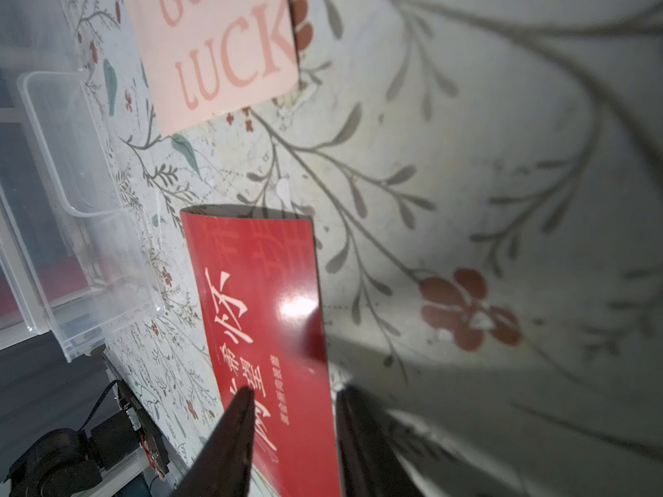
Can you tell how far point [219, 218] is from the camera in millimetres? A rough figure will do. Leave out the unit. Answer: 114
What distance is there between point [460, 334] and point [197, 34] in millimetres? A rough figure will do. Leave out the unit. Answer: 119
Which lies at a shorter distance from the camera: point [423, 351] or point [148, 464]? Answer: point [423, 351]
Q: distance between point [148, 464] and point [525, 47] in millimetres? A rough figure will do. Leave out the unit. Answer: 628
Point [525, 47] — depth in millimetres? A rough figure will do. Leave out the unit. Answer: 48
I'm trying to tell which is farther from the camera, point [460, 334] or point [197, 34]. Answer: point [197, 34]
